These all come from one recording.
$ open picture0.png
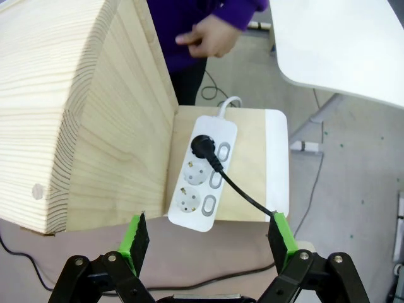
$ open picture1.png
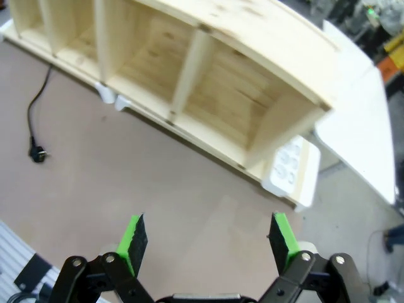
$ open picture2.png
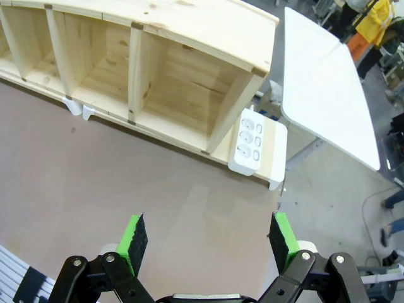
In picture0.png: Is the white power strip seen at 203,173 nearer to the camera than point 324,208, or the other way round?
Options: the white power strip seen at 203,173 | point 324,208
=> the white power strip seen at 203,173
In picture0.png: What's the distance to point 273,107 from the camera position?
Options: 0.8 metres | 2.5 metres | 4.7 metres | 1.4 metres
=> 1.4 metres
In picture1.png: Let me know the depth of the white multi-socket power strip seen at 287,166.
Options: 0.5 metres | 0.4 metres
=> 0.5 metres
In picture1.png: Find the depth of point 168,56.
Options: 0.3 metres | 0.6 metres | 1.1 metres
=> 0.6 metres
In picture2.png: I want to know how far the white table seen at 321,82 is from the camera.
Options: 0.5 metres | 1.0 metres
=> 1.0 metres
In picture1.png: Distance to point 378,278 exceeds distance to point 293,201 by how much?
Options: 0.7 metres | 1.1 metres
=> 1.1 metres
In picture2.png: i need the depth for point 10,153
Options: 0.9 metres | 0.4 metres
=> 0.4 metres
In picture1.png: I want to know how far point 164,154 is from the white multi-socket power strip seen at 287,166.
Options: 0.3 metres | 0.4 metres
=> 0.3 metres
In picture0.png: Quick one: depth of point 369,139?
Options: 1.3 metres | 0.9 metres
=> 1.3 metres
